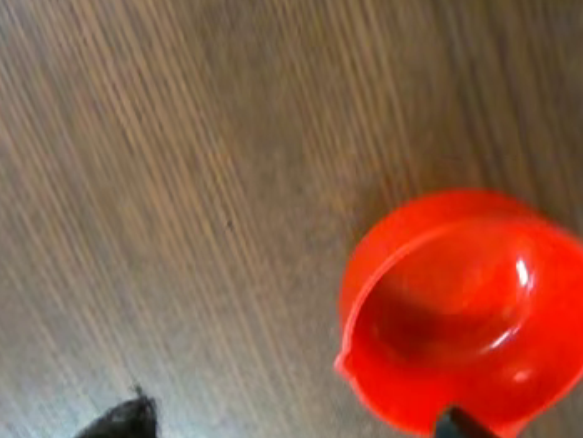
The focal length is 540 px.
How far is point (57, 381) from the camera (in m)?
0.151
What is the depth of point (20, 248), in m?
0.141
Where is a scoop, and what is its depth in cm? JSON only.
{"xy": [478, 310], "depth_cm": 14.9}
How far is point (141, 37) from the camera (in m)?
0.129
